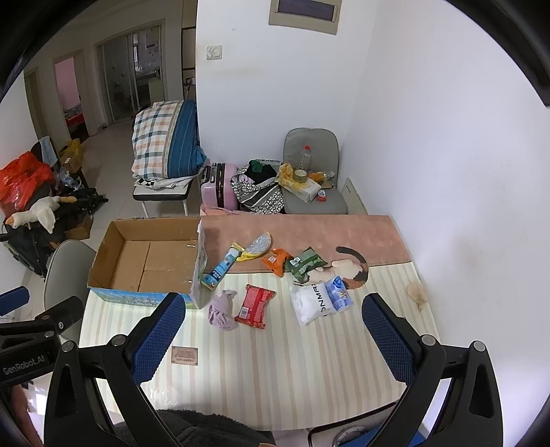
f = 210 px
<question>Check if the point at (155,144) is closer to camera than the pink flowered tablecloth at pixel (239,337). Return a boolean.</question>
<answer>I can't find the pink flowered tablecloth in this picture.</answer>
<question>The point at (361,398) from the point at (401,297), distance?</question>
<answer>36.8 cm.</answer>
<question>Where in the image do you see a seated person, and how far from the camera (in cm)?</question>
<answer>I don't see the seated person anywhere in the frame.</answer>
<question>What is the distance between the camera and the red packet at pixel (256,306)?</question>
<answer>53.3 cm.</answer>
<question>Find the distance between the brown label and the camera.</question>
<answer>44.9 cm.</answer>
<question>In three-dimensional space, how far apart are the point at (427,144) and the point at (217,292)?</question>
<answer>88.9 cm.</answer>
<question>Estimate the distance that separates the point at (193,170) and the orange packet at pixel (276,260).</question>
<answer>95.5 cm.</answer>
